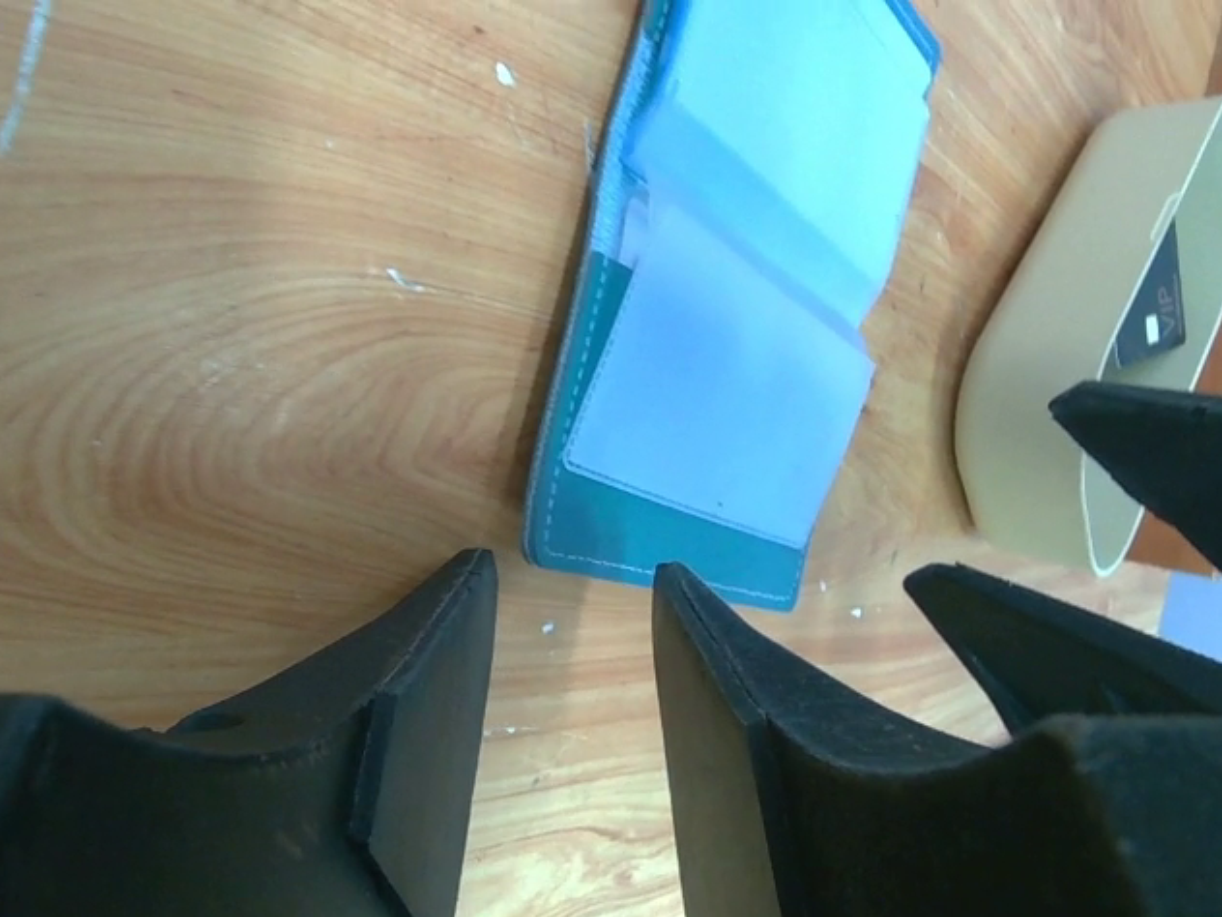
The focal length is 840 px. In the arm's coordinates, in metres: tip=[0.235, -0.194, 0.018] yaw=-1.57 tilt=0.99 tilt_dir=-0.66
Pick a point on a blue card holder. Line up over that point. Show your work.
Blue card holder: pixel (604, 531)
Where the gripper would land: (527, 566)
Error right in the image: about 0.018 m
Error up in the image: about 0.005 m
Image right, in the arm's axes = (cos(yaw), sin(yaw)) = (cos(-1.57), sin(-1.57)) = (0.001, -1.000)
Image up, in the arm's axes = (-sin(yaw), cos(yaw)) = (1.000, 0.001)
Move = error right * image right + error up * image up = 0.018 * (0.001, -1.000) + 0.005 * (1.000, 0.001) = (0.005, -0.018) m
New position = tip + move = (0.235, -0.194) + (0.005, -0.018) = (0.240, -0.212) m
Distance to move = sqrt(0.005^2 + (-0.018)^2) = 0.019 m
Lined up already (within 0.02 m)? 0.019 < 0.02, so yes
